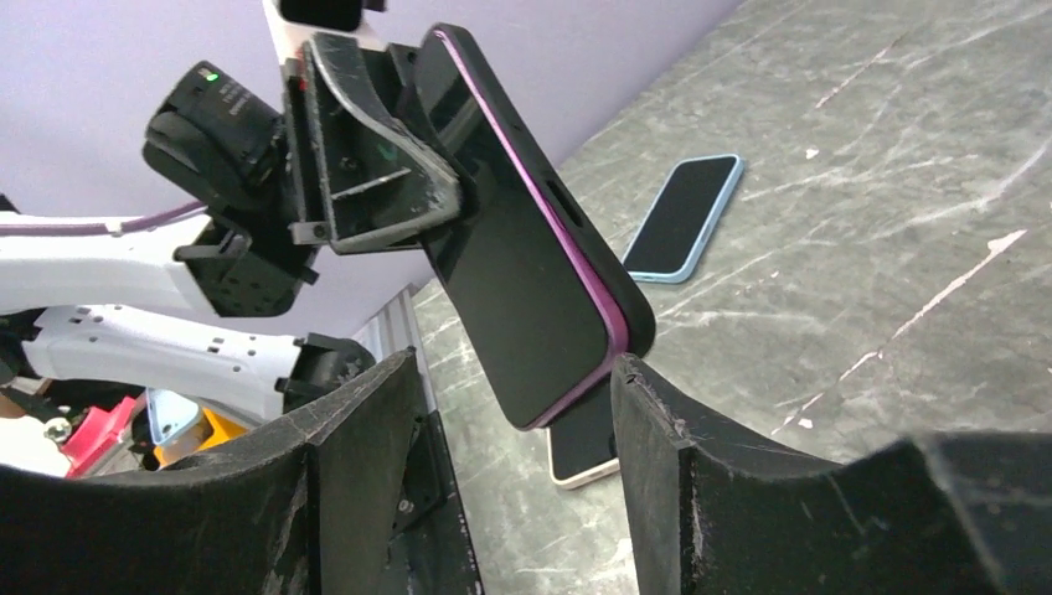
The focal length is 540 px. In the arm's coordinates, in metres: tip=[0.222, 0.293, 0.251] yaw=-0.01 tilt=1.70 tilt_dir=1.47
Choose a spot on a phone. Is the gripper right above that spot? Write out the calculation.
Phone: at (503, 279)
Spot straight below the gripper: below the image
Gap right in the image ≈ -0.009 m
Gap up in the image ≈ 0.048 m
Image right, in the arm's axes = (cos(yaw), sin(yaw)) = (cos(-0.01), sin(-0.01)) = (1.000, -0.010)
Image up, in the arm's axes = (-sin(yaw), cos(yaw)) = (0.010, 1.000)
Move = gap right × image right + gap up × image up = -0.009 × (1.000, -0.010) + 0.048 × (0.010, 1.000) = (-0.009, 0.048) m
New position = tip + move = (0.222, 0.293) + (-0.009, 0.048) = (0.213, 0.341) m
Length of the move = √((-0.009)² + 0.048²) = 0.049 m
Lined up (within 0.02 m)? 0.049 ≥ 0.02, so no
